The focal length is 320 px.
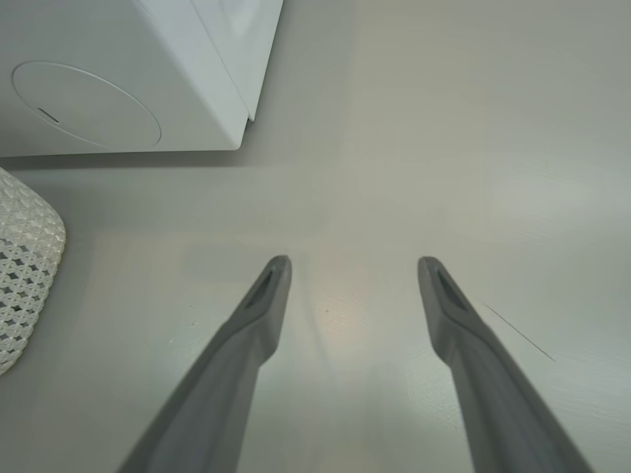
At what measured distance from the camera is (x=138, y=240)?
0.354 meters

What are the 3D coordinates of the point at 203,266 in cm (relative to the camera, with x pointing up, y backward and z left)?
(-3.0, -32.6, 11.2)

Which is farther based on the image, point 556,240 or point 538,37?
point 538,37

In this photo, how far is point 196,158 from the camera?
389mm

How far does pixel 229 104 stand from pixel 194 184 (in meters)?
0.101

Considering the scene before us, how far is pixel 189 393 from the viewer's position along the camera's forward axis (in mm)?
64

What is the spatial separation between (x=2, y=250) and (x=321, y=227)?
276 millimetres

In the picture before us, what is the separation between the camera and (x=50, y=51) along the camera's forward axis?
9.73 inches

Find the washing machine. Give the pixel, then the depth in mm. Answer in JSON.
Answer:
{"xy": [85, 66], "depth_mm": 258}

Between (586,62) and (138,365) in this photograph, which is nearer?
(138,365)

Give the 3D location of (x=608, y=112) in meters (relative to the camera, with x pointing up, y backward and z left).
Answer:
(0.131, -0.316, -0.306)

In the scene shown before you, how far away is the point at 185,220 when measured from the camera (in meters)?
0.354

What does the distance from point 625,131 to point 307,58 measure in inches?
14.61

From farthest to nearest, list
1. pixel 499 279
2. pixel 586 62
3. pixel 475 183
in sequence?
pixel 586 62 → pixel 475 183 → pixel 499 279

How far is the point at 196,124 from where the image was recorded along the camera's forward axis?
309 millimetres

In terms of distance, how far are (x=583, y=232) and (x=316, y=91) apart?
1.063 ft

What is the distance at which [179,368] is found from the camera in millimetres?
284

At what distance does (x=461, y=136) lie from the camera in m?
0.336
